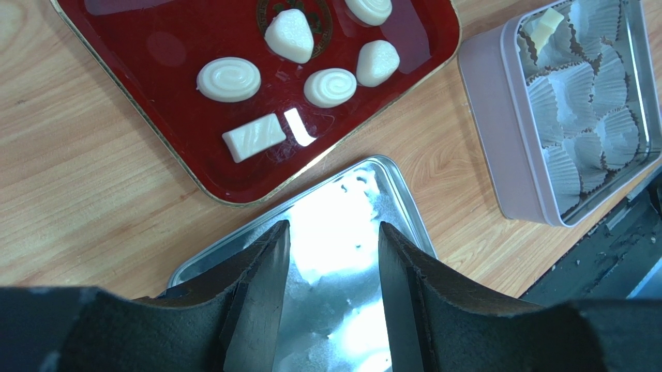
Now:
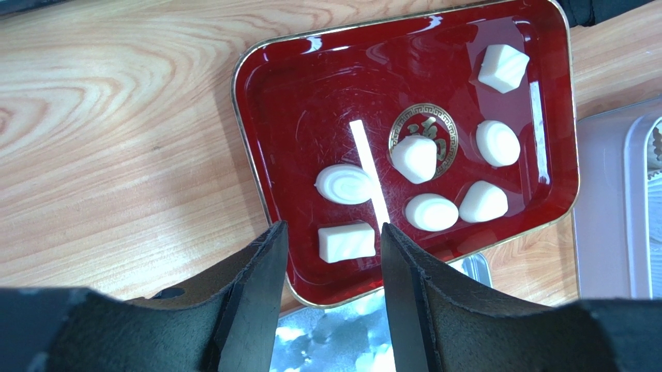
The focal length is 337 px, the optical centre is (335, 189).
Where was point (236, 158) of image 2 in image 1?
[120, 106]
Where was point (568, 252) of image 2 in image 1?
[481, 167]
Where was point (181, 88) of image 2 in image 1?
[38, 33]
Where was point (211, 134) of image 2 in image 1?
[85, 82]
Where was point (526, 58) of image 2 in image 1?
out of view
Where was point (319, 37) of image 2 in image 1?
out of view
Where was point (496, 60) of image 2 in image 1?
out of view
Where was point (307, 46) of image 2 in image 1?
out of view
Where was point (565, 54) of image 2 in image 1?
out of view
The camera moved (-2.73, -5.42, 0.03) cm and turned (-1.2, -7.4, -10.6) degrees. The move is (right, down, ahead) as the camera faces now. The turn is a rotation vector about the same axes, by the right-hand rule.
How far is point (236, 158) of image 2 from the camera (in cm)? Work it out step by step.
Same point in image 1: (120, 106)
Lens distortion: small
Without the rotation = (120, 106) rotated by (1.2, 7.4, 10.6) degrees = (193, 72)
Shift in y = 72 - 158 = -86 px
Pixels from centre = 72 - 189 = -117 px
Depth = (focal length * move down - pixels from centre * move ahead) / shift = (337 * (-5.42) - (-117) * 0.03) / (-86) = (-1826.54 - (-3.51)) / (-86) = -1823.03 / (-86) = 21.2 cm
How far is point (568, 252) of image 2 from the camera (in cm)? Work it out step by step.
Same point in image 1: (481, 167)
Lens distortion: small
Without the rotation = (481, 167) rotated by (1.2, 7.4, 10.6) degrees = (538, 192)
Shift in y = 192 - 252 = -60 px
Pixels from centre = 192 - 189 = 3 px
Depth = (focal length * move down - pixels from centre * move ahead) / shift = (337 * (-5.42) - 3 * 0.03) / (-60) = (-1826.54 - 0.09) / (-60) = -1826.63 / (-60) = 30.4 cm
